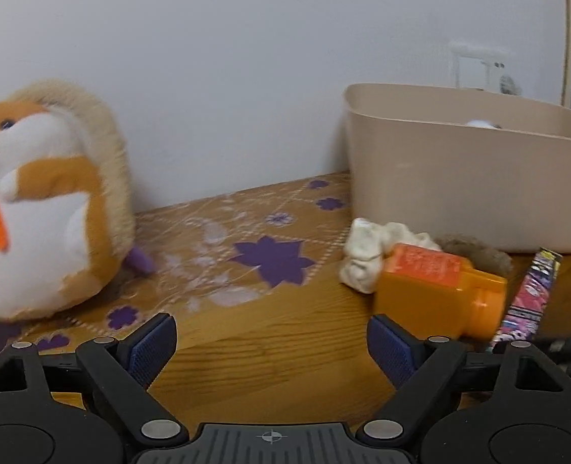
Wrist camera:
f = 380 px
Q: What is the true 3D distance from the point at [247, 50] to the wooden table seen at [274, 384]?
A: ~34.1 centimeters
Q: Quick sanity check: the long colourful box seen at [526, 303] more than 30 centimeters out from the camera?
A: no
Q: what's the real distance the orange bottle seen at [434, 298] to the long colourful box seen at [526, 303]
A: I get 7.9 centimeters.
